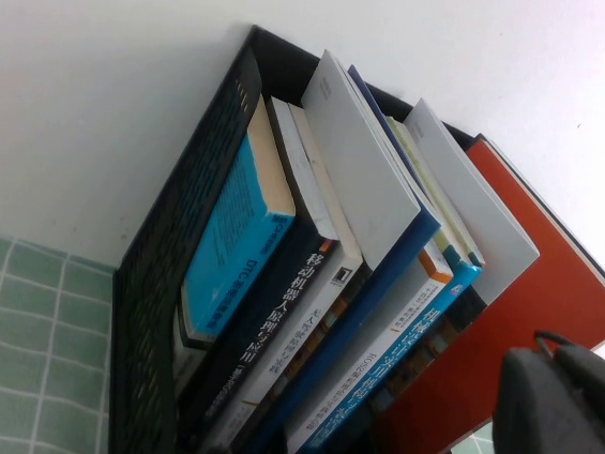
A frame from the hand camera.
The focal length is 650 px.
Between point (110, 426) and the holder at (160, 287), the distance is 12 centimeters.
Between point (54, 196) and point (261, 45), the distance is 24 centimeters.
Between point (237, 224) and point (409, 172), the distance is 12 centimeters.
